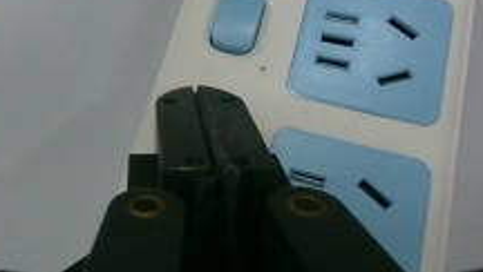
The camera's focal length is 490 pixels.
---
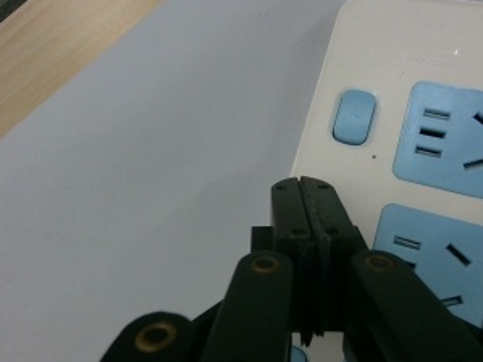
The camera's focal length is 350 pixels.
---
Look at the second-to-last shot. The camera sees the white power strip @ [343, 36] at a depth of 125mm.
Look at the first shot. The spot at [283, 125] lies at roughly 118mm from the camera.
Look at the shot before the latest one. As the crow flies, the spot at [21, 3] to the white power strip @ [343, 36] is 114mm.
